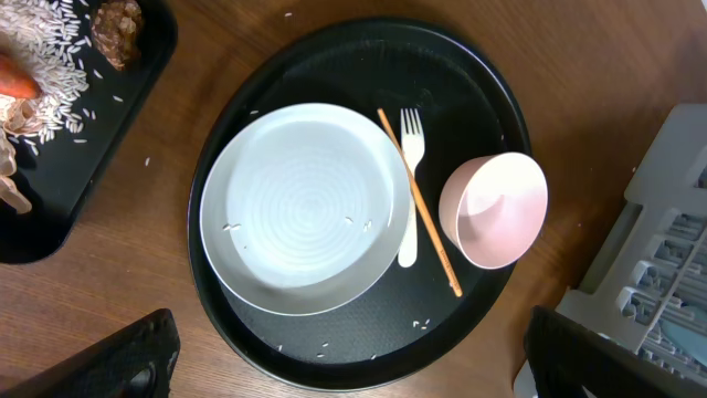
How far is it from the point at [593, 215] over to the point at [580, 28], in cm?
25.1

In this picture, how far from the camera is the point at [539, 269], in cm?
48.4

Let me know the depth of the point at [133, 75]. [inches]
9.7

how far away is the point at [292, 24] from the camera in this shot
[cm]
28.7

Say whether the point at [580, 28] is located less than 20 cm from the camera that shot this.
No.

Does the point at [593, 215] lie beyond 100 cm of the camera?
No.

